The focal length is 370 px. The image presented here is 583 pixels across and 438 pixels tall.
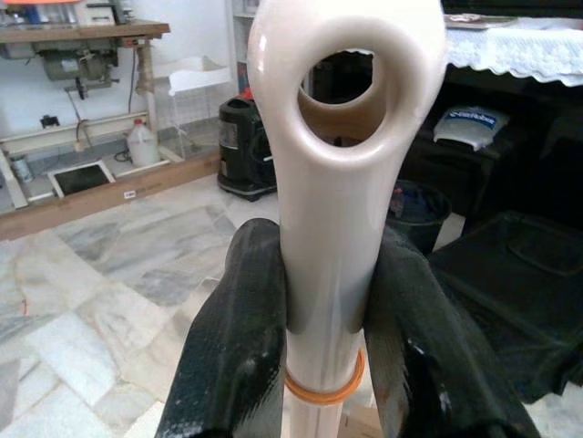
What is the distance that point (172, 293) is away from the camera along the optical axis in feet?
3.739

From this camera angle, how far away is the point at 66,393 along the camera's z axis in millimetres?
875

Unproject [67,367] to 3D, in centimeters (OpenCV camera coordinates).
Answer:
(-57.5, 37.7, 93.0)

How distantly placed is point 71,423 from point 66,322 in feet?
1.025

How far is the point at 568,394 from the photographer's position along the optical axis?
2.936 feet

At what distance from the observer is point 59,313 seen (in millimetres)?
1074

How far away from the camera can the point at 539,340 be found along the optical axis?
776 mm

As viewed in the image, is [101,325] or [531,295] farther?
[101,325]

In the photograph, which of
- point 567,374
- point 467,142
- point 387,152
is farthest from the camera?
point 467,142

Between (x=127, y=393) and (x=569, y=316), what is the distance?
1.009 meters

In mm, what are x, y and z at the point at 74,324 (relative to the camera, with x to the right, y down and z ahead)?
(-626, 302, 1041)

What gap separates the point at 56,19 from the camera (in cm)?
144.9

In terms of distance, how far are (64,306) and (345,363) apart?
123.9cm

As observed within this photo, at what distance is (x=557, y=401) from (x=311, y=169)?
1.110m

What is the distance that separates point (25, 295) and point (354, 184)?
1384 mm

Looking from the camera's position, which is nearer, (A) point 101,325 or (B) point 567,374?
(B) point 567,374

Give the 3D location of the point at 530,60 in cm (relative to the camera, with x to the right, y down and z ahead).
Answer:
(60.0, -40.0, 95.8)

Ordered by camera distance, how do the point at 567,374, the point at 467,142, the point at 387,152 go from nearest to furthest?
the point at 387,152 → the point at 567,374 → the point at 467,142

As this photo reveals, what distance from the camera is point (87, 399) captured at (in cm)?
86.5

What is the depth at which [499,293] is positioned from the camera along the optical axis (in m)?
0.843

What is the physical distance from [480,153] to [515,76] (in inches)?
8.48

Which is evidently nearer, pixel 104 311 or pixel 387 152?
pixel 387 152

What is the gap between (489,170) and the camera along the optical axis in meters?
1.038
